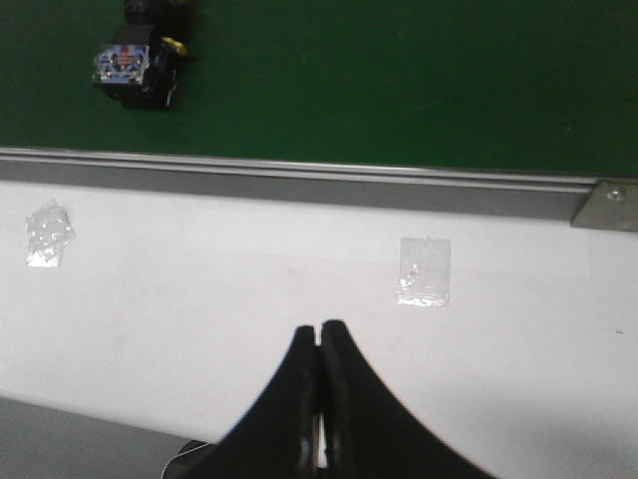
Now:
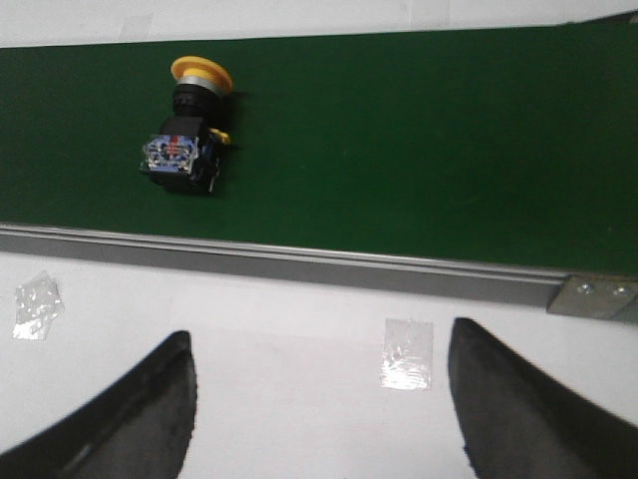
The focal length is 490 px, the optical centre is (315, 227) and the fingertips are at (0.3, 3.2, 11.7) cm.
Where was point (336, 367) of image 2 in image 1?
[351, 286]
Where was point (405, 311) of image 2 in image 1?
[420, 229]
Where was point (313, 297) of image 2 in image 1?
[325, 217]
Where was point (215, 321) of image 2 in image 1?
[227, 245]
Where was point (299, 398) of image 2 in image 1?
[315, 317]
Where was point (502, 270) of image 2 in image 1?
[526, 179]
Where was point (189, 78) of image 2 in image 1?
out of view
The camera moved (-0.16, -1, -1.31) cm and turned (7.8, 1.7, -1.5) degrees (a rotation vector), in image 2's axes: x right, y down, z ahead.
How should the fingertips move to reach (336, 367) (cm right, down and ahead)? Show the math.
Same point in image 1: (351, 286)
Lens distortion: small, but the shift is too small to rely on once the turn is undone
Estimated depth ≈ 31.9 cm
Right of the camera = (x - centre x) × depth / focal length = (336 - 315) × 31.9 / 490 = 1.4 cm
Down from the camera = (y - centre y) × depth / focal length = (367 - 227) × 31.9 / 490 = 9.1 cm
From the fingertips = (right, down, depth) - fingertips = (1.4, 9.1, 31.9) - (0.3, 3.2, 11.7) = (1.1, 5.9, 20.2) cm
Would the fingertips close on that exact spot? no
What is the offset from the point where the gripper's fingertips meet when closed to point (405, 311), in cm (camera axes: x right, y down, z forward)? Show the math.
Same point in image 1: (420, 229)
Lens distortion: small
Corrected for the turn = (420, 229) rotated by (-7.8, -1.7, 1.5) degrees = (405, 299)
Disparity in y = 299 - 311 = -12 px
Pixels from centre = 299 - 227 = 72 px
Depth = (focal length × move down - pixels from centre × move ahead) / disparity = (490 × (-1) - 72 × (-1.31)) / (-12) = (-490 - (-94.32)) / (-12) = -395.68 / (-12) = 33.0 cm
Right of the camera = (x - centre x) × depth / focal length = (405 - 315) × 33.0 / 490 = 6.1 cm
Down from the camera = (y - centre y) × depth / focal length = (311 - 227) × 33.0 / 490 = 5.7 cm
From the fingertips = (right, down, depth) - fingertips = (6.1, 5.7, 33.0) - (0.3, 3.2, 11.7) = (5.8, 2.5, 21.3) cm
Would the fingertips close on that exact spot? no
